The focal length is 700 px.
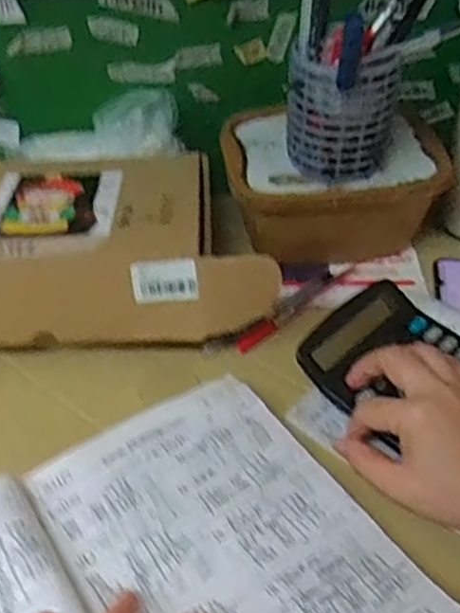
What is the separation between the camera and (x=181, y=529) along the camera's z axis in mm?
451

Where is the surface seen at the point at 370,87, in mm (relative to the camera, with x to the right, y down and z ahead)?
(109, -171, 560)

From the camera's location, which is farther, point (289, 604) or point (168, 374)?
point (168, 374)

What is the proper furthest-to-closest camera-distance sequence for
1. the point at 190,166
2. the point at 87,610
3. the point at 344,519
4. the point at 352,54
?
the point at 190,166, the point at 352,54, the point at 344,519, the point at 87,610

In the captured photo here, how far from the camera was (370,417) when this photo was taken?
472 mm

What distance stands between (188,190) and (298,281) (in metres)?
0.131

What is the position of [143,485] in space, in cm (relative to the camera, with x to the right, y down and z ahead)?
(-5.9, 12.2, 47.1)

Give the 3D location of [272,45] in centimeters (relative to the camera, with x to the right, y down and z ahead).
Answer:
(4.1, -25.6, 70.1)

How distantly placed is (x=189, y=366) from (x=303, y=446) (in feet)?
0.401

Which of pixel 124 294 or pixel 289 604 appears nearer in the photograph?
pixel 289 604

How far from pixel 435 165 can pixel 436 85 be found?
138 millimetres

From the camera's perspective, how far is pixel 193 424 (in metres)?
0.506

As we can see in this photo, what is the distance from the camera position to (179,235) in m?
0.563

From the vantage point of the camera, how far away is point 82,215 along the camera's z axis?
59.9 cm

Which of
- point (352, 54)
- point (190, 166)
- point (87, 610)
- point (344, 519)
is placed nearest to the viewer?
point (87, 610)

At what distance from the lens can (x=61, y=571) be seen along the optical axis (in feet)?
1.388

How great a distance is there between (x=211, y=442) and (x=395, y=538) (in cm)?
13.8

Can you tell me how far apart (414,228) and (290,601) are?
0.377 metres

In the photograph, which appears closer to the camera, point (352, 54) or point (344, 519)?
point (344, 519)

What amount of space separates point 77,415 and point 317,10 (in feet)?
1.243

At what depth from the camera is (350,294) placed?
0.624 meters

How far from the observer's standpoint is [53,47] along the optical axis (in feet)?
2.312

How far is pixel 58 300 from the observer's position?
1.801 ft
